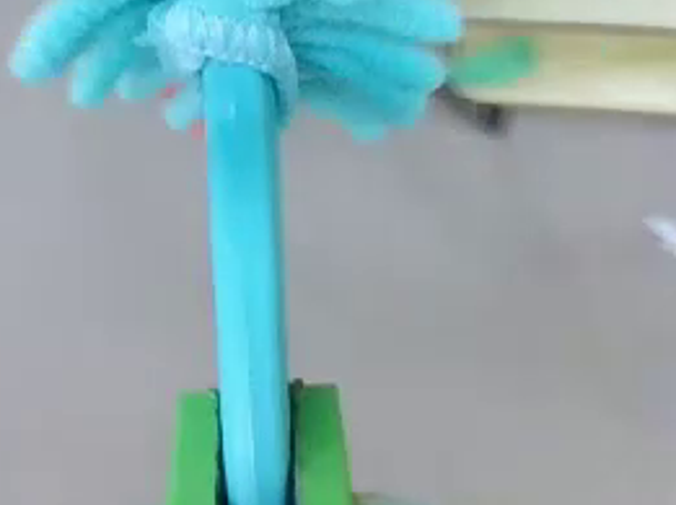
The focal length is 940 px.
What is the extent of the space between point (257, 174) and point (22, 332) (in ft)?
1.860

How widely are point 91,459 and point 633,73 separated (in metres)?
0.448

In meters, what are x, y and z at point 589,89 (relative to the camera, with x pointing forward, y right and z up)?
(0.386, 0.108, 0.067)

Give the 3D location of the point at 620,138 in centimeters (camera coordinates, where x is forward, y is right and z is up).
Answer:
(53.9, 16.9, 6.5)

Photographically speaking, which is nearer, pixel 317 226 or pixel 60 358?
pixel 317 226

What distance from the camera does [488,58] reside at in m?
0.396

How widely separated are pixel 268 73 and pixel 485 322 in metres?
0.453

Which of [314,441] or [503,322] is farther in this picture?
[503,322]

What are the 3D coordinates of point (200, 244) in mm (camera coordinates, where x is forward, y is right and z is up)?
(607, -89, 5)

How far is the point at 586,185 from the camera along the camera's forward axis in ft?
1.788

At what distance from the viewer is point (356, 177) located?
58.0 cm

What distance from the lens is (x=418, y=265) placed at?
0.572 meters

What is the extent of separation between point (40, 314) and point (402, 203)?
269 millimetres

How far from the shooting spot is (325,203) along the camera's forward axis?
58.5 centimetres

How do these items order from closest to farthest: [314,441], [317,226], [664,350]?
[314,441], [664,350], [317,226]

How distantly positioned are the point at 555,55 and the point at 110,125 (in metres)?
0.341

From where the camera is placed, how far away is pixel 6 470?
65.5 cm

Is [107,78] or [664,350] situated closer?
[107,78]

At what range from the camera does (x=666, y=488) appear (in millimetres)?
536

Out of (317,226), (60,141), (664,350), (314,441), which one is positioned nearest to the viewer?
(314,441)

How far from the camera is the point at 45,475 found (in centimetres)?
64.6

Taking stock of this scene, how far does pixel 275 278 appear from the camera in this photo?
0.127 metres

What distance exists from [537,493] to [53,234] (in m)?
0.368
